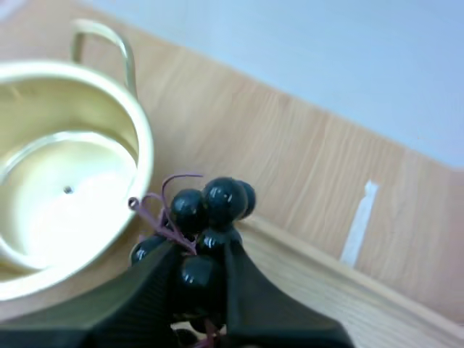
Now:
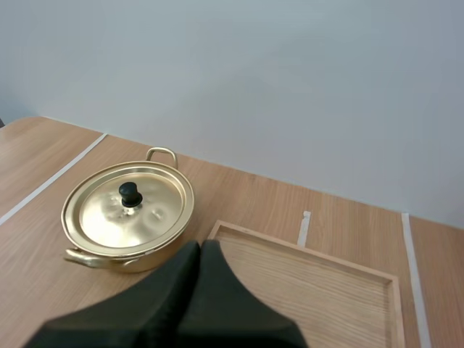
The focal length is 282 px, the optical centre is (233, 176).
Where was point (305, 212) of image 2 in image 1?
[368, 185]
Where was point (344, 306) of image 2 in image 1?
out of view
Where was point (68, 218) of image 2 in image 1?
out of view
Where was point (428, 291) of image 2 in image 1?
out of view
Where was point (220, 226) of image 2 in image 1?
hidden
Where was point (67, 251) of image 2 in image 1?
out of view
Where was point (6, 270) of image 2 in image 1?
out of view
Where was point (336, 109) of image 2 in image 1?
out of view
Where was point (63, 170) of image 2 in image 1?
out of view
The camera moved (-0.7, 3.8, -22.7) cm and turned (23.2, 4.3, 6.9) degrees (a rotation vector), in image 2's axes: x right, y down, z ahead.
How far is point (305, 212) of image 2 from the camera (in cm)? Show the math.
In image 1: (368, 185)
Lens distortion: small
Corrected for the turn = (368, 185) rotated by (-23.2, -4.3, -6.9) degrees = (360, 288)
Shift in y = 288 - 212 = 76 px
Pixels from centre = 288 - 176 = 112 px
Depth = (focal length × move down - pixels from centre × move ahead) / shift = (282 × 3.8 - 112 × (-22.7)) / 76 = (1071.6 - (-2542.4)) / 76 = 3614 / 76 = 47.6 cm
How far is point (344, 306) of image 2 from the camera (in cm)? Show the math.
In image 1: out of view, so can't triangulate
Estimated depth ≈ 35.4 cm
